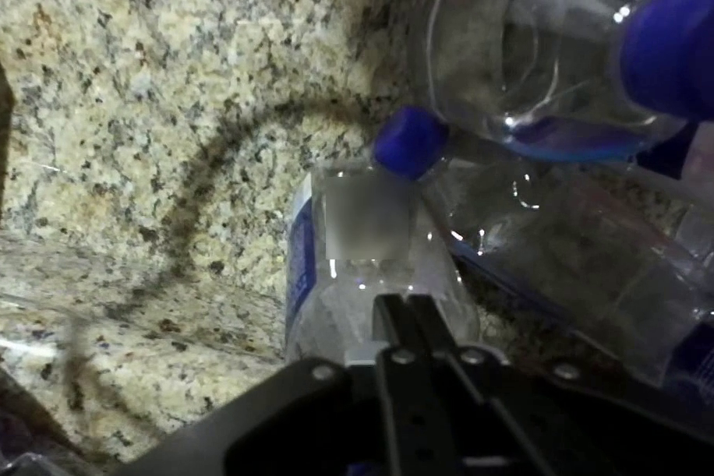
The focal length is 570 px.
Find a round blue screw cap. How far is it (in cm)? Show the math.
Pixel: (411, 139)
Edges: (387, 123), (434, 163)
Span in pixels = √((434 - 387)² + (163 - 123)²) = 62 px
Physical span ≈ 2.8 cm
Depth = focal length · physical span / span in pixels = 570 · 2.8 / 62 = 25.7 cm
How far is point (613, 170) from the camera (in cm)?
30.6
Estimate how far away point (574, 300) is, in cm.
28.3
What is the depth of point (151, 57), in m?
0.279
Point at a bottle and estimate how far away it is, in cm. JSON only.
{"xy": [574, 79], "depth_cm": 15.4}
